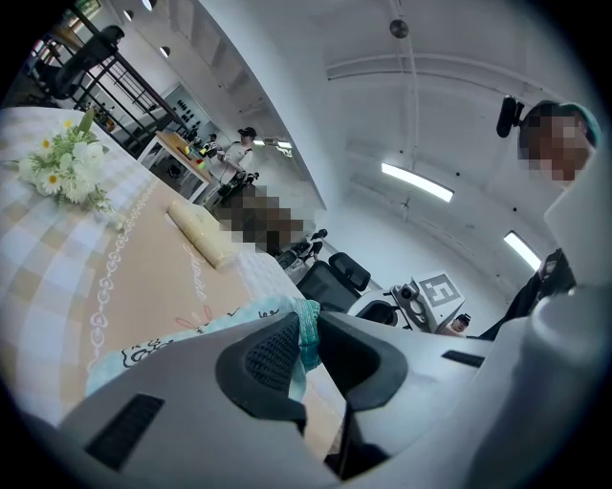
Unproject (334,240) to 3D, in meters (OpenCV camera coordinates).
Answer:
(0.780, -0.090, 3.730)

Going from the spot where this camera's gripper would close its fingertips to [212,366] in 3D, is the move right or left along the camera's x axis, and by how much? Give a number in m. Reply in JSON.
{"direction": "left", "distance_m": 0.045}

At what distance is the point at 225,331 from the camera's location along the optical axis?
0.072m

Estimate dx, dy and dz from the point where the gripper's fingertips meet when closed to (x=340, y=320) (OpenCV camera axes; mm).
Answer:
(18, 1, -17)

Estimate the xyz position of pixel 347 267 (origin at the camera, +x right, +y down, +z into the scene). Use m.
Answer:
(0.355, 0.201, 1.151)

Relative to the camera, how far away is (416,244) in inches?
115.52

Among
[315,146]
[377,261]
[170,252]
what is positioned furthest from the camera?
[377,261]

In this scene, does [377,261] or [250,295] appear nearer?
[250,295]

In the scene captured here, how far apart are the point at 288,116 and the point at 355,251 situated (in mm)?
3208

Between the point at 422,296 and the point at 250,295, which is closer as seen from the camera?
the point at 422,296

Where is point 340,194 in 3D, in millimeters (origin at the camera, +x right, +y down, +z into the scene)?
(1063, -1442, 4022)

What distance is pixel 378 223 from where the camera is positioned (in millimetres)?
3498

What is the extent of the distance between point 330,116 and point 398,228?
303.6cm

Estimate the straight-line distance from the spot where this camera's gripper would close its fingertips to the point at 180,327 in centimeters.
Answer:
19.3

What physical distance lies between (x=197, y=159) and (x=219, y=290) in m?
2.087

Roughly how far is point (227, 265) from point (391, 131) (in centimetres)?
331.7

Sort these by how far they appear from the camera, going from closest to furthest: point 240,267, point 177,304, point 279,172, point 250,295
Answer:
point 177,304 → point 250,295 → point 240,267 → point 279,172

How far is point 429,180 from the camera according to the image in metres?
1.723

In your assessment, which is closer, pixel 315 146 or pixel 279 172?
pixel 315 146

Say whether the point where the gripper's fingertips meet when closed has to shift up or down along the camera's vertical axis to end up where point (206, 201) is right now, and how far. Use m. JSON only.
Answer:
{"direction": "up", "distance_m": 0.723}

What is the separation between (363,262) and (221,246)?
132.27 inches

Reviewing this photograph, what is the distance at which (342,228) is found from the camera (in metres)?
3.783

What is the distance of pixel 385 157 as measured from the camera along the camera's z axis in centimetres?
258.7

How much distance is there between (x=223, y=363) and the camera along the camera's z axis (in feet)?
0.150

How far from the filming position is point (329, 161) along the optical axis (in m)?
3.167

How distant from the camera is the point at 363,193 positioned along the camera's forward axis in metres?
3.835

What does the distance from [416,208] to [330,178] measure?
2.203 m
